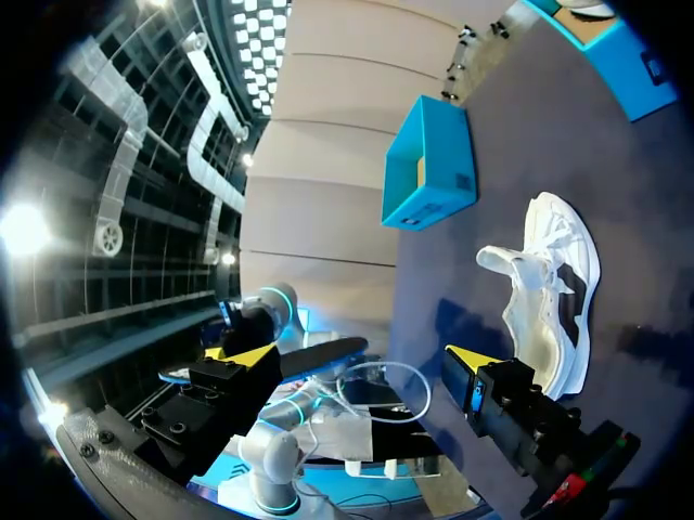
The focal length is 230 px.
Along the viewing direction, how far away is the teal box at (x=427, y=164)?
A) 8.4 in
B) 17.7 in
B)

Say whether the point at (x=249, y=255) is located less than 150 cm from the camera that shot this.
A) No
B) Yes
A)

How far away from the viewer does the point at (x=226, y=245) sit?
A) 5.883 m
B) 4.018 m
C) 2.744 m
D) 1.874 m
A)

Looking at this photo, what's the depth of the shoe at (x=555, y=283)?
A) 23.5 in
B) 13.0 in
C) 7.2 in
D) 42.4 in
C)

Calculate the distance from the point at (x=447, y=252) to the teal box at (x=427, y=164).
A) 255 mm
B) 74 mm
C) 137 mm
A)

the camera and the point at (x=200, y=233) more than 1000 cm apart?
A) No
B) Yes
A)

